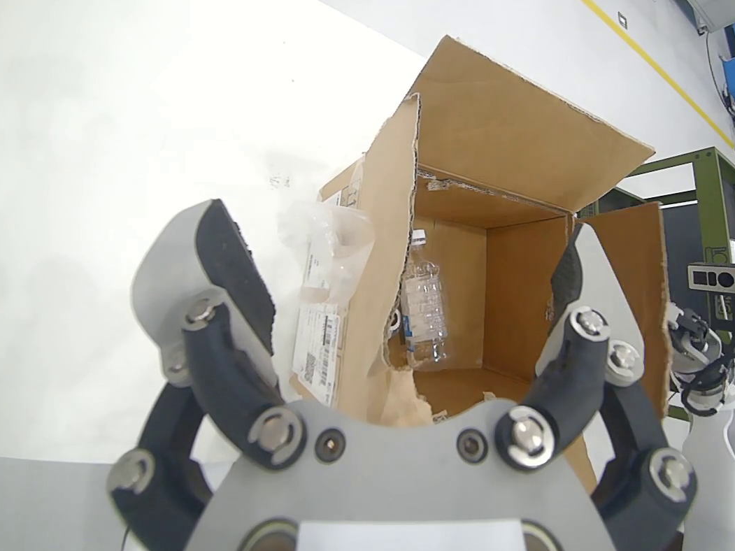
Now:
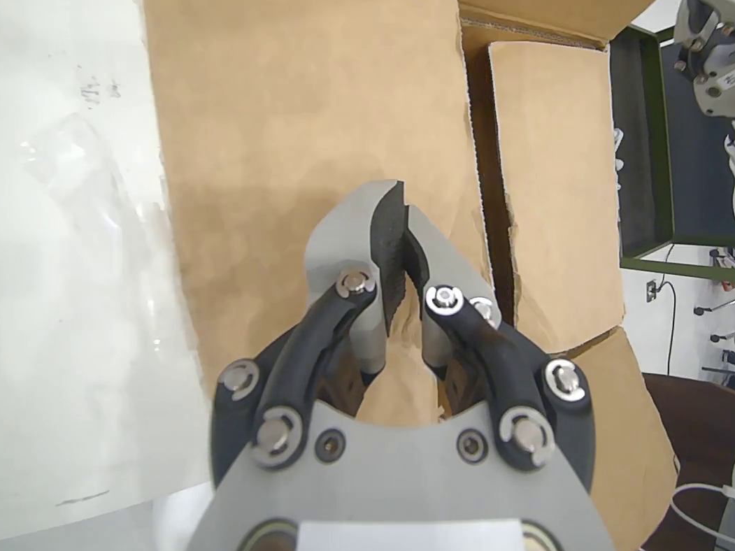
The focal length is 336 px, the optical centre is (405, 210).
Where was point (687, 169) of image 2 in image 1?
hidden
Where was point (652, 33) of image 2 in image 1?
[640, 199]
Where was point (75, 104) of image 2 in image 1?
[265, 185]
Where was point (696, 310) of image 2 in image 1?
hidden
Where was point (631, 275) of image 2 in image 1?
hidden
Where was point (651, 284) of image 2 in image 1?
hidden
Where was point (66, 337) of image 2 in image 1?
hidden
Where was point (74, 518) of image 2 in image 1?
hidden
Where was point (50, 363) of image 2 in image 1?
hidden
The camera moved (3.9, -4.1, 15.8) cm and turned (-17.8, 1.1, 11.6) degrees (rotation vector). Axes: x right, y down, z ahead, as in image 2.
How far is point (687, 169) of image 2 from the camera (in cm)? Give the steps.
Same point in image 1: hidden, so can't triangulate
Depth by eye ≈ 97.3 cm
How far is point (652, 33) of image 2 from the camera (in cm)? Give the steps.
Same point in image 1: (640, 199)
Lens distortion: too large to triangulate
Depth by eye ≈ 95.5 cm
